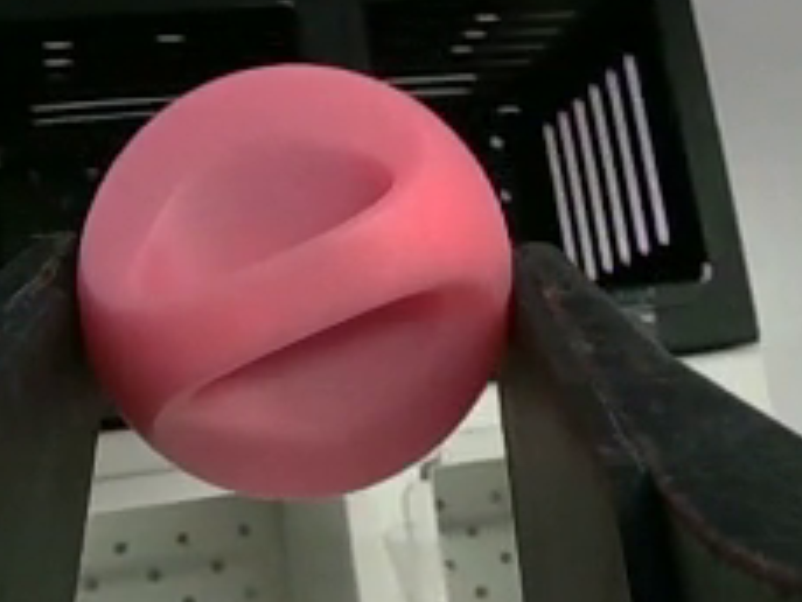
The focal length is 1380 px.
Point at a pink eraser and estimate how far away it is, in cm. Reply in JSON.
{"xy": [295, 239], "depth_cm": 12.6}
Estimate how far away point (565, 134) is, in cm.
38.6
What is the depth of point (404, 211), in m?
0.124
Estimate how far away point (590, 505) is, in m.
0.089
